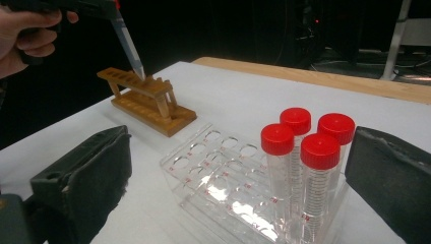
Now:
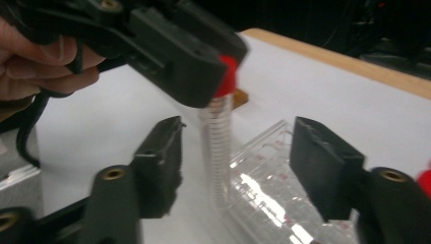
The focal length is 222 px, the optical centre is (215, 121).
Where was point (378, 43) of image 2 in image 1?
[323, 52]
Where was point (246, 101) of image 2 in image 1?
[195, 117]
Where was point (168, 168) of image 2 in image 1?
on the gripper
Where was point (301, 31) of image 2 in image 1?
[254, 52]
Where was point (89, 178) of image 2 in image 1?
hidden
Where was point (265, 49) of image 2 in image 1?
[211, 72]
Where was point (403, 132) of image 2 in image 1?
[319, 117]
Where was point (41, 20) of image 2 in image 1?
moved
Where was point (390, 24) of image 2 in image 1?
[328, 36]
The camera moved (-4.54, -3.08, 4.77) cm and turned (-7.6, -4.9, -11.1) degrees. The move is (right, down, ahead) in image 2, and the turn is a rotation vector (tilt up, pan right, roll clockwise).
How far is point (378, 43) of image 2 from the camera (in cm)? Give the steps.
In image 1: (323, 52)
Lens distortion: small
Corrected for the turn = (323, 52) rotated by (7.6, 4.9, 11.1) degrees = (369, 41)
Shift in x = 369 - 378 = -9 px, too small to triangulate
Depth by eye ~ 177.9 cm
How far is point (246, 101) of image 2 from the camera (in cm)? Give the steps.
In image 1: (195, 117)
Lens distortion: small
Corrected for the turn = (195, 117) rotated by (7.6, 4.9, 11.1) degrees = (218, 86)
Shift in x = 218 - 246 = -28 px
Pixels from centre = 218 - 215 = 3 px
Depth = (focal length * move right - pixels from centre * move ahead) / shift = (222 * (-4.54) - 3 * 4.77) / (-28) = (-1007.88 - 14.31) / (-28) = -1022.19 / (-28) = 36.5 cm
